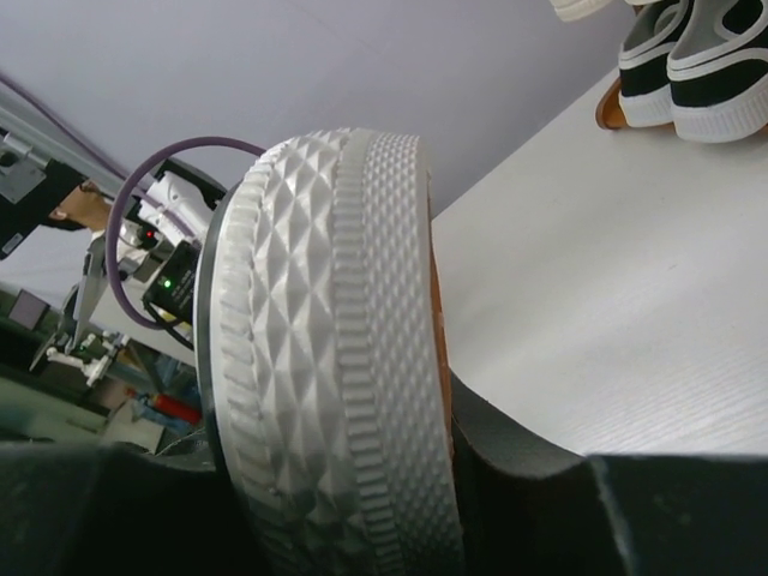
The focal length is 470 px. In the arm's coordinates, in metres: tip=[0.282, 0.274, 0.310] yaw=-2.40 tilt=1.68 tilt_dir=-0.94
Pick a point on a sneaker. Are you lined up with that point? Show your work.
Sneaker: pixel (718, 60)
Going straight down, the gripper lands: below the image
Error right in the image ≈ 0.198 m
Error up in the image ≈ 0.295 m
Image right, in the arm's axes = (cos(yaw), sin(yaw)) = (cos(-2.40), sin(-2.40)) = (-0.737, -0.675)
Image up, in the arm's axes = (-sin(yaw), cos(yaw)) = (0.675, -0.737)
Move = error right × image right + error up × image up = 0.198 × (-0.737, -0.675) + 0.295 × (0.675, -0.737) = (0.053, -0.351) m
Goal = tip + move = (0.282, 0.274) + (0.053, -0.351) = (0.335, -0.077) m
Length of the move = √(0.053² + (-0.351)²) = 0.355 m
Lined up (within 0.02 m)? 0.355 ≥ 0.02, so no
